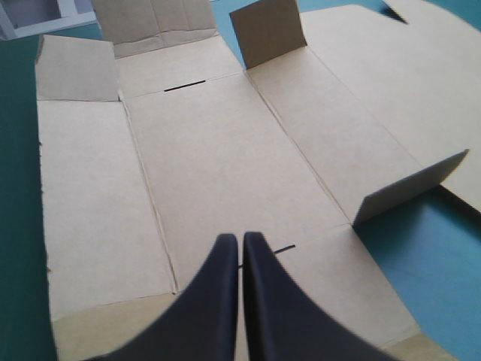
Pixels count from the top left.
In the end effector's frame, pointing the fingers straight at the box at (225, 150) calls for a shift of 1.3 centimetres to the left and 7.0 centimetres down.
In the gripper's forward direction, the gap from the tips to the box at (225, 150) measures 31.3 centimetres.
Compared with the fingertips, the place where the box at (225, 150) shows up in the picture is higher.
